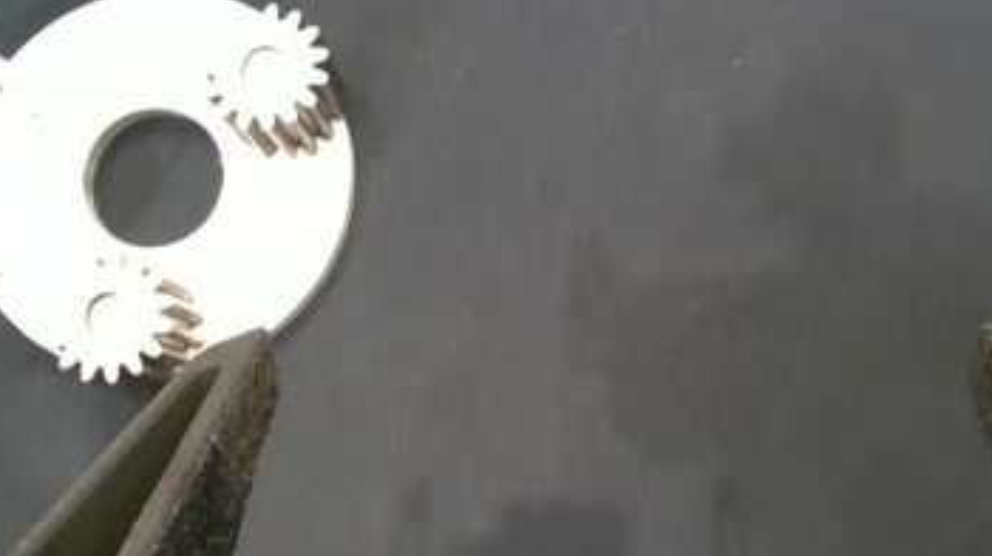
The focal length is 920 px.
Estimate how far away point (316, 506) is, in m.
0.315
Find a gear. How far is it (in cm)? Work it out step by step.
Position in the image: (276, 97)
Endpoints: (247, 137), (321, 43)
Size in the image = √((321 − 247)² + (137 − 43)²) = 120 px
Physical size ≈ 4.0 cm
Distance from the camera = focal length × physical size / size in the image = 920 × 4.0 / 120 = 30.7 cm
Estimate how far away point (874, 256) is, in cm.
31.6
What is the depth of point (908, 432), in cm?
31.0
